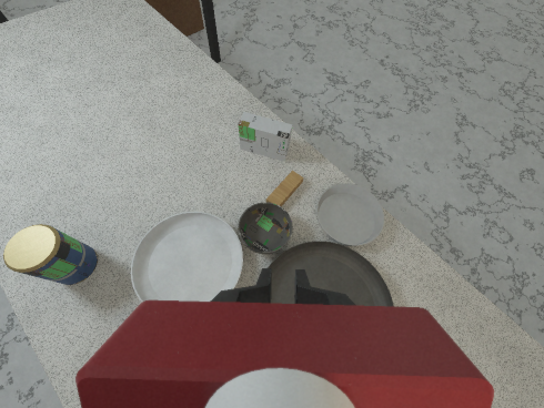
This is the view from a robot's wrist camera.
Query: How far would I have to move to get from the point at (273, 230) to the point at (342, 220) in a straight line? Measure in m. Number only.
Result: 0.15
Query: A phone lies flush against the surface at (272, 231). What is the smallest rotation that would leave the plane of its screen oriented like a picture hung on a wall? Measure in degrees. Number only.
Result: 90
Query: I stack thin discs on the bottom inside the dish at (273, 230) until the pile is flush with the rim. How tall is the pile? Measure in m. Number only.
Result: 0.04
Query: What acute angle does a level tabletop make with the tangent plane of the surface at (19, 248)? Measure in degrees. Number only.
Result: 0
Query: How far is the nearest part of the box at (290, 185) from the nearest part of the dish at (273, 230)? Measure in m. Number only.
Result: 0.01
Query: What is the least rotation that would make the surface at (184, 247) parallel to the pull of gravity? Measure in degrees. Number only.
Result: 90
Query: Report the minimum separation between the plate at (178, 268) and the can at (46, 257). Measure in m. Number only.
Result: 0.07
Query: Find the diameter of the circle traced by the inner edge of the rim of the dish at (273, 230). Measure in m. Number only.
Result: 0.10
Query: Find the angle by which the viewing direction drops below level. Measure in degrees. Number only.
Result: 63
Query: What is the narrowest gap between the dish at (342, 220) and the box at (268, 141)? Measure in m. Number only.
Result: 0.12
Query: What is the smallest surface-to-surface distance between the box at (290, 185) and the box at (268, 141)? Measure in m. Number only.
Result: 0.04
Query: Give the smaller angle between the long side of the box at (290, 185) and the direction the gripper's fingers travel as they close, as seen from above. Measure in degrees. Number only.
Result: 54
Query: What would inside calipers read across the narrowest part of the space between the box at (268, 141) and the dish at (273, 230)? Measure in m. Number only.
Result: 0.13
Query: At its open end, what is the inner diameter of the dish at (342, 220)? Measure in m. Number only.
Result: 0.14
